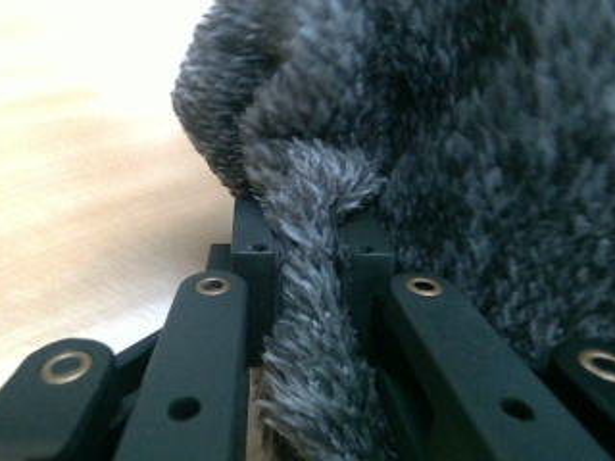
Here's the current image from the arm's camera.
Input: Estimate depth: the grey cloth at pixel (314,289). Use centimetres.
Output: 8 centimetres
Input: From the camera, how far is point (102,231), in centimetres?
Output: 14 centimetres
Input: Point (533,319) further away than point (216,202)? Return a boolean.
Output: false
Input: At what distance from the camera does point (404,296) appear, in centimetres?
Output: 8 centimetres
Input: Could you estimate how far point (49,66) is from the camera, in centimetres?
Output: 17 centimetres
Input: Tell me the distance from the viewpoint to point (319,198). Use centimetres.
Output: 9 centimetres
